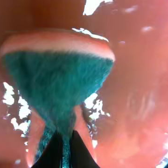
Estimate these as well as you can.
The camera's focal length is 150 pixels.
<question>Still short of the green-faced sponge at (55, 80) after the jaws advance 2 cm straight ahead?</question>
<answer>no</answer>
